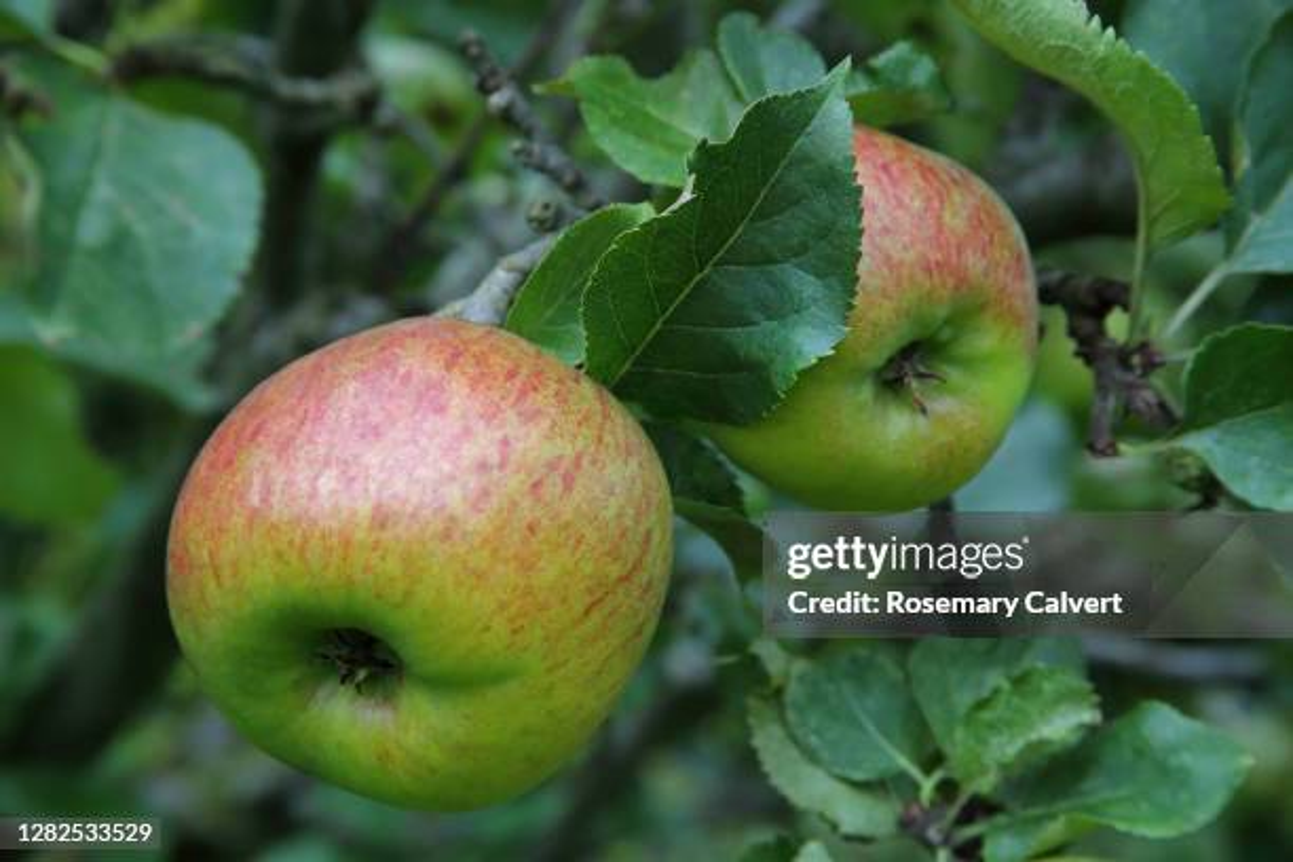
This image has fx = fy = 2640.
Question: Can you estimate how long the apple calyx seen at (360, 660) is?
Answer: ~0.013 m.

Question: What depth would a depth sensor at the camera report for the large apple in foreground seen at (421, 560)?
Answer: ~0.396 m.

Question: What's the distance from my viewpoint to the apple calyx seen at (360, 660)?
Answer: ~0.428 m.

Question: Does the green leaf seen at (736, 267) measure less than 0.02 m from side to side? Return a boolean.
Answer: False

Question: In this picture, how far from the camera is the green leaf seen at (736, 267)?
Answer: ~0.435 m.

Question: Ignore everything else; how wide is the large apple in foreground seen at (421, 560)?
Answer: ~0.079 m.

